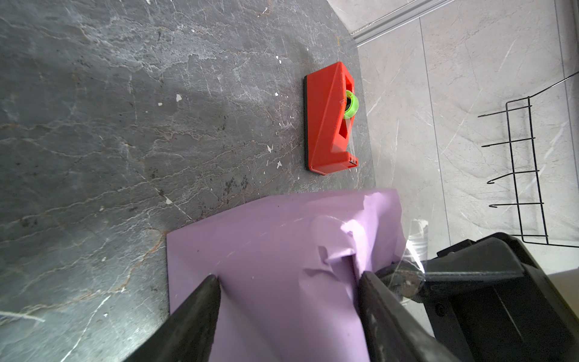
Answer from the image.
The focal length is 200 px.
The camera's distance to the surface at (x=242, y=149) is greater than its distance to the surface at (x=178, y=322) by 15 centimeters.
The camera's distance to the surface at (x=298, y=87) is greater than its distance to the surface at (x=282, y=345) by 25 centimeters.
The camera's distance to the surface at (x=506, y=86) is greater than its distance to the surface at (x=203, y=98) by 34 centimeters.
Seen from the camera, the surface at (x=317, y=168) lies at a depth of 31 centimeters.
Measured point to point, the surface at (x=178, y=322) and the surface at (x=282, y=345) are 4 centimeters apart.
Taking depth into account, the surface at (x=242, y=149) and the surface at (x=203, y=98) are 6 centimeters apart.
